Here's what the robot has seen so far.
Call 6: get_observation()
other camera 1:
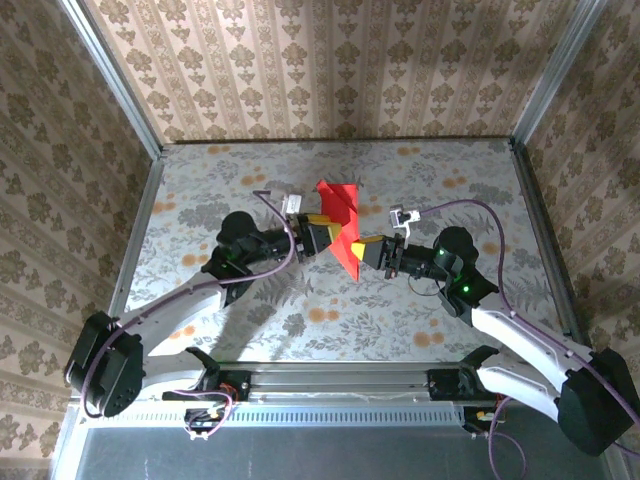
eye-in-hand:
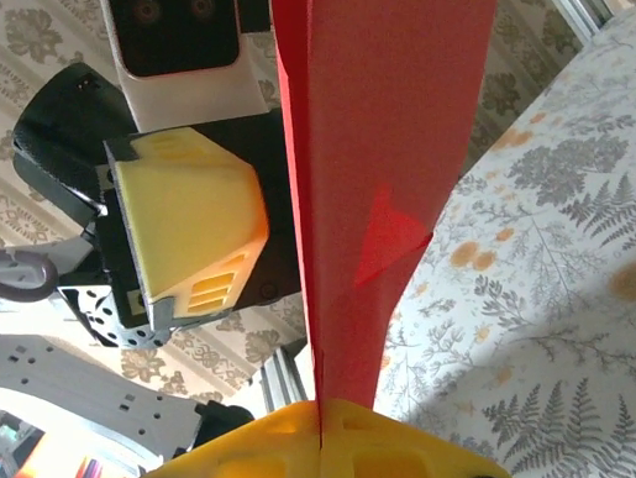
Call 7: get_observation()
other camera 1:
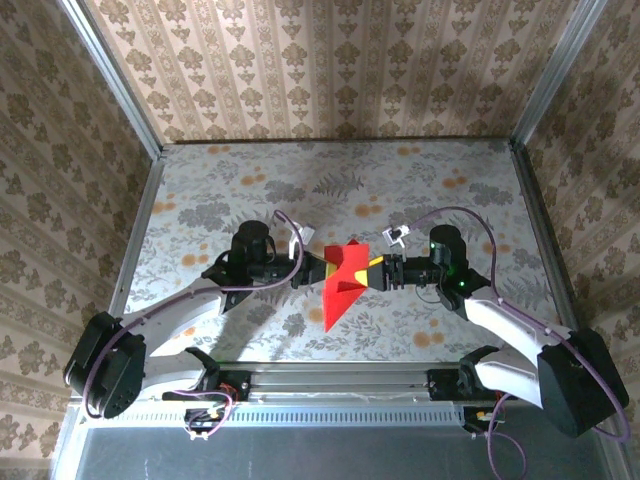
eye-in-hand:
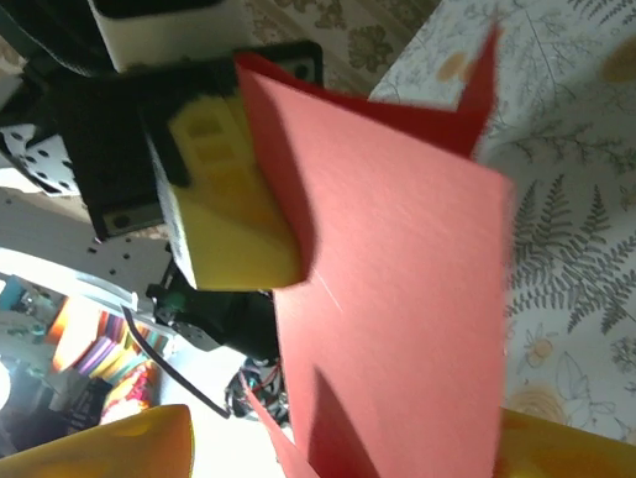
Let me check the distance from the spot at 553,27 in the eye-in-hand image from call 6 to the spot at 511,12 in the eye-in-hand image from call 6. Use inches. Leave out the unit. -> 3
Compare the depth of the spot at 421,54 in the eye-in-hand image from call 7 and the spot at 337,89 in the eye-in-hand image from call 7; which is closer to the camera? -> spot at 421,54 in the eye-in-hand image from call 7
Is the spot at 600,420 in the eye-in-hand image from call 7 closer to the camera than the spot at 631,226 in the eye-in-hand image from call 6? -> Yes
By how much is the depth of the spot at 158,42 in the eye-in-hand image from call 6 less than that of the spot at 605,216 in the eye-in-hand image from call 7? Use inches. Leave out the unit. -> 5
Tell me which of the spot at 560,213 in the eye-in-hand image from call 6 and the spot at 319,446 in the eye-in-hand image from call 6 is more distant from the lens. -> spot at 560,213 in the eye-in-hand image from call 6
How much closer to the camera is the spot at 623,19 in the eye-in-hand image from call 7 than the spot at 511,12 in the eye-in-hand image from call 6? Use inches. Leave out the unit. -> 16
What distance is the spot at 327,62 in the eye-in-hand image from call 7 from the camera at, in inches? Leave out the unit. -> 28
